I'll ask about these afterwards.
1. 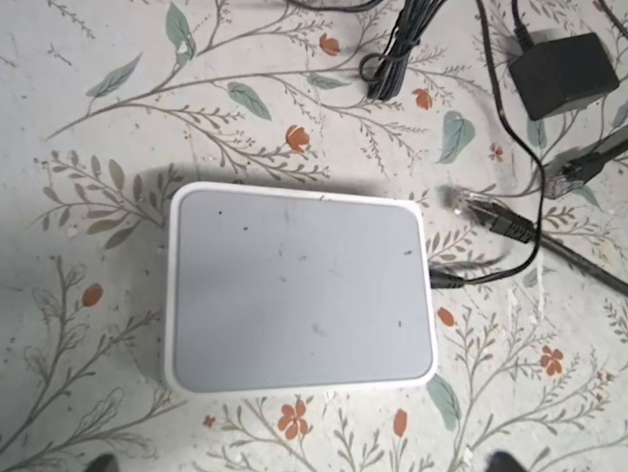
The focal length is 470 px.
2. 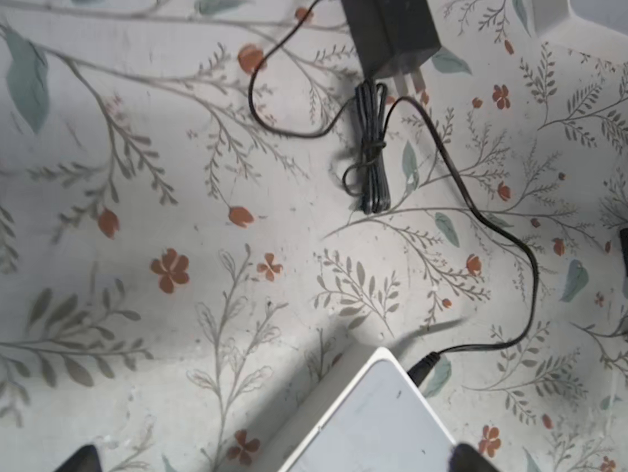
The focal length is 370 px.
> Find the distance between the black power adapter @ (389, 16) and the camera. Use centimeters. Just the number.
19.8
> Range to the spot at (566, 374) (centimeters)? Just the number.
25.6
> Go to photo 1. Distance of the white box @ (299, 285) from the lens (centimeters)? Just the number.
17.7
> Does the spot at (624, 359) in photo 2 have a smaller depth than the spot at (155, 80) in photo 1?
no
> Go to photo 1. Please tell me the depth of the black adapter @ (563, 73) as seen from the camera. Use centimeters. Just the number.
25.5
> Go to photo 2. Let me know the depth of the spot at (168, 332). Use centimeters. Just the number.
15.3
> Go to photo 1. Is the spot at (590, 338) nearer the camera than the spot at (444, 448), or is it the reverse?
spot at (444, 448)
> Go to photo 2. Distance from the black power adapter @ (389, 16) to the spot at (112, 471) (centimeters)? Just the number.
23.1
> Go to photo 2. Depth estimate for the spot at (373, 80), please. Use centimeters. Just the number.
19.8
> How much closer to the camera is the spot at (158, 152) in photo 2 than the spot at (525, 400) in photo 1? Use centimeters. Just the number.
6.6
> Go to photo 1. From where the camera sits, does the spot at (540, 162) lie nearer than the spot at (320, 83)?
no
